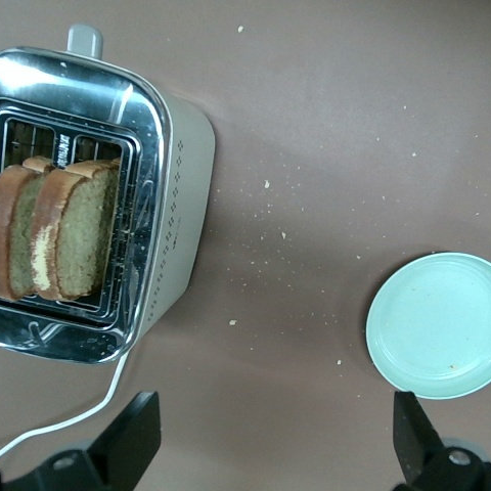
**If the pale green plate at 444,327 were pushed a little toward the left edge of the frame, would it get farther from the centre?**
no

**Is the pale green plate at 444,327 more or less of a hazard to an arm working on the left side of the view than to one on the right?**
less

